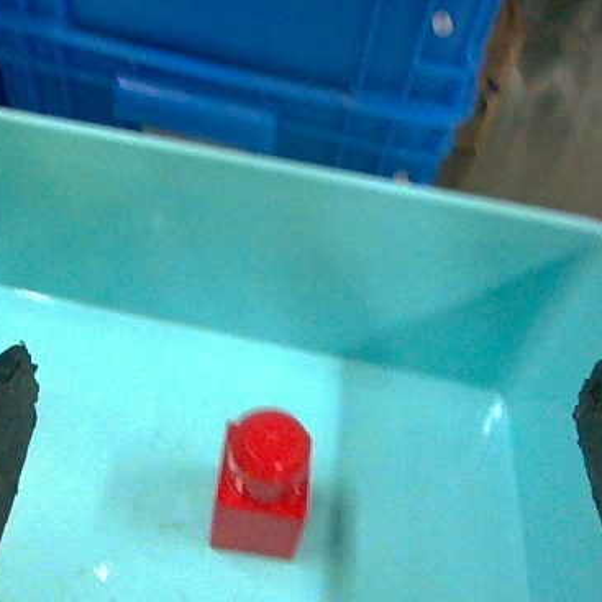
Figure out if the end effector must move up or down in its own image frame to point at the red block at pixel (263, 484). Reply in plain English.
The gripper, to aim squarely at the red block at pixel (263, 484), must move in the image down.
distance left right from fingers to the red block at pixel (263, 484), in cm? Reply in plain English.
The TCP must translate sideways to align with the red block at pixel (263, 484), by 0.5 centimetres left.
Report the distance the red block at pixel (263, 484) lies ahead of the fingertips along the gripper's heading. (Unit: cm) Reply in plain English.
Moving straight along its axis, the tool tip reaches the level of the red block at pixel (263, 484) after 5.9 centimetres.
